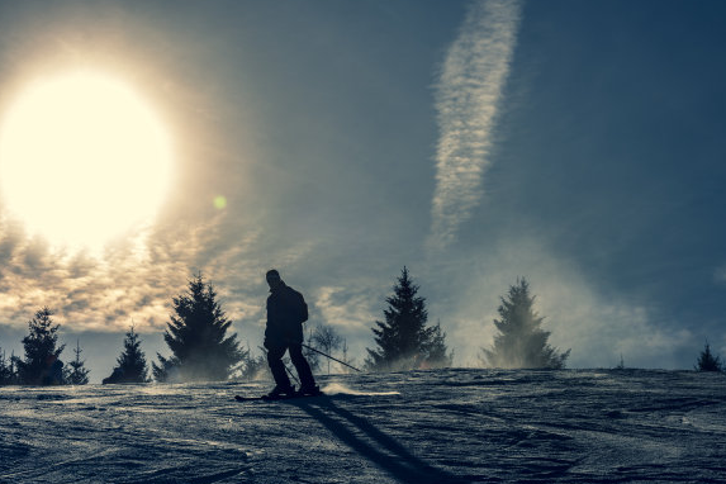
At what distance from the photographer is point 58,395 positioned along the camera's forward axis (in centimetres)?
1313

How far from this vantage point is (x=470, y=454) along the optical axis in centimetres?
577

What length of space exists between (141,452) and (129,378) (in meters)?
46.4

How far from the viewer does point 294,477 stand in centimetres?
500

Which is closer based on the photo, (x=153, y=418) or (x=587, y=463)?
(x=587, y=463)

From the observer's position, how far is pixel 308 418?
8241 mm

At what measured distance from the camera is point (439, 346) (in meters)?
47.9

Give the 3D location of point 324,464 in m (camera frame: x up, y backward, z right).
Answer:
(-1.98, -5.46, -0.34)

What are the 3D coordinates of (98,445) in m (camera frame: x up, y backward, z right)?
(-2.14, -6.46, -2.78)

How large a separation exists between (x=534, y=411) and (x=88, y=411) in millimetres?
6778

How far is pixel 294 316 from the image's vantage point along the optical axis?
11.7 m

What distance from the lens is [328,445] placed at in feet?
20.7

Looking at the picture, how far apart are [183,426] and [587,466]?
484 centimetres

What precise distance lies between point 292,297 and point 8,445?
5.83m

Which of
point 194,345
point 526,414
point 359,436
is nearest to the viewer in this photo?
point 359,436

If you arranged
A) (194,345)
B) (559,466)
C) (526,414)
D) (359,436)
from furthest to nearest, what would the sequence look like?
(194,345), (526,414), (359,436), (559,466)

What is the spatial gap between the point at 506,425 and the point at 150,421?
462cm

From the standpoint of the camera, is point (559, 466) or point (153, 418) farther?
point (153, 418)

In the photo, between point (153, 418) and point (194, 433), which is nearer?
point (194, 433)

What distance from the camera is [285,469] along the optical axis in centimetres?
526

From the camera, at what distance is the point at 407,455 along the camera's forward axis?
579 centimetres

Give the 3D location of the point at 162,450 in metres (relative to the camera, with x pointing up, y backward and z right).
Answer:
(-2.07, -6.10, -1.99)
